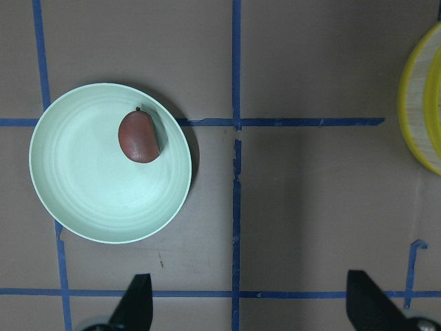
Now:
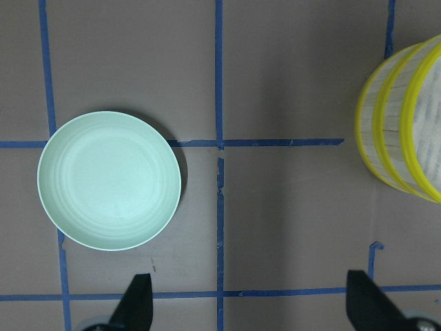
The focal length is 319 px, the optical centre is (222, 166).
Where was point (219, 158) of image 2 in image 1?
[236, 140]
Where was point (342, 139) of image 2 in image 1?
[383, 118]
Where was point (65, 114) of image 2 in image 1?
[61, 87]
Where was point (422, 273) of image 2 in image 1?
out of view
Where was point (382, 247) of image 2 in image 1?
[425, 246]
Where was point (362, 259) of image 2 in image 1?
[401, 260]
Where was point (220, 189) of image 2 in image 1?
[237, 176]
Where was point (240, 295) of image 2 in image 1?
[258, 296]
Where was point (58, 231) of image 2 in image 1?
[55, 220]
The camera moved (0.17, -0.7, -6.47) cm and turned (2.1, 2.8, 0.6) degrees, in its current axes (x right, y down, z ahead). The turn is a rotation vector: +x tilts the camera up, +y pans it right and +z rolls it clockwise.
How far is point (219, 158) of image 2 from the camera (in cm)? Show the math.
Same point in image 1: (236, 140)
Lens distortion: small
Corrected for the turn = (236, 140) rotated by (-2.1, -2.8, -0.6) degrees = (220, 152)
Shift in y = 152 - 158 = -6 px, too small to triangulate
Depth ≈ 47.6 cm
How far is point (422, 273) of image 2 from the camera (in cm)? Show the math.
Same point in image 1: out of view, so can't triangulate
Depth ≈ 51.5 cm
